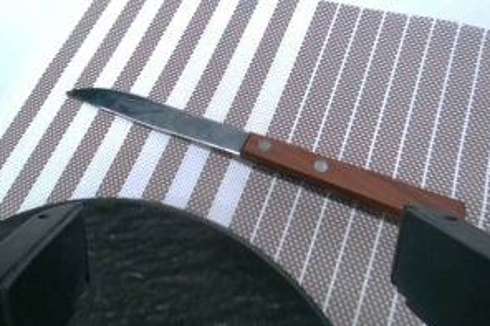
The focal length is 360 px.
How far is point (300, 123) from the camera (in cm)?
18.5
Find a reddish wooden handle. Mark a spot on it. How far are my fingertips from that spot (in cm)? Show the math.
Where the fingertips would meet: pixel (234, 219), depth ≈ 11.2 cm
Reddish wooden handle: pixel (360, 184), depth ≈ 15.8 cm
Forward = object depth − fingertip depth = 15.8 − 11.2 = 4.6 cm
Right of the fingertips ≈ 5.9 cm
Down from the fingertips ≈ -1.3 cm
Total distance = √(forward² + right² + down²) = √(4.6² + 5.9² + (-1.3)²) = 7.6 cm
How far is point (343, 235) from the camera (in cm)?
16.2
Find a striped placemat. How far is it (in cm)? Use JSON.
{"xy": [414, 95], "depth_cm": 18.4}
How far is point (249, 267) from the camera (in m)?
0.137
